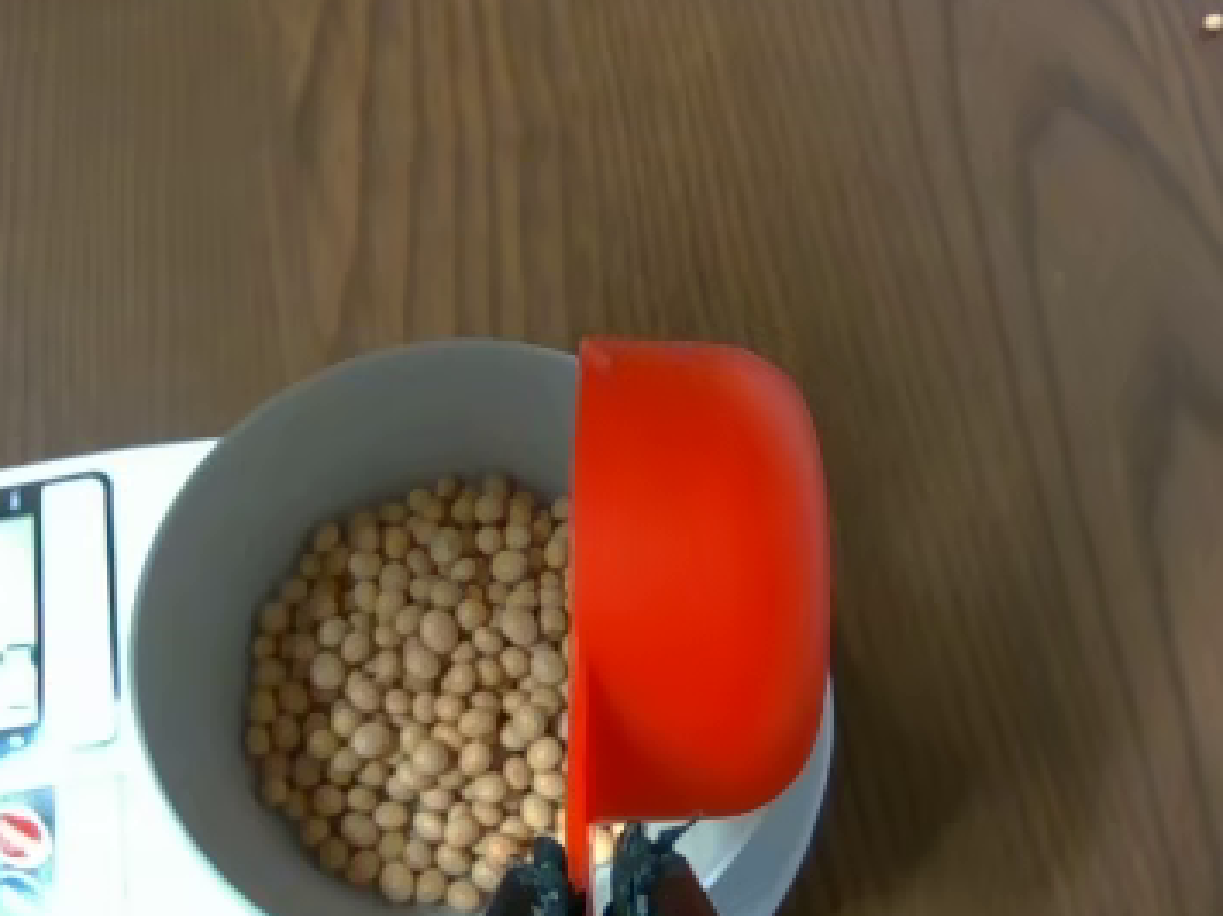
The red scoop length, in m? 0.057
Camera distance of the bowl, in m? 0.232
